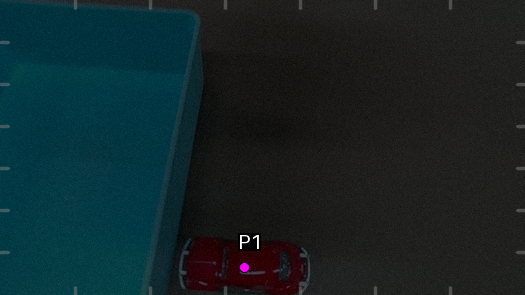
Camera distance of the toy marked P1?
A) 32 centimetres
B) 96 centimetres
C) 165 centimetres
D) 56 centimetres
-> A
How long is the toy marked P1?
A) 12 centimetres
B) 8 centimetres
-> A
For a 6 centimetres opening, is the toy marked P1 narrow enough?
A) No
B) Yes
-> B
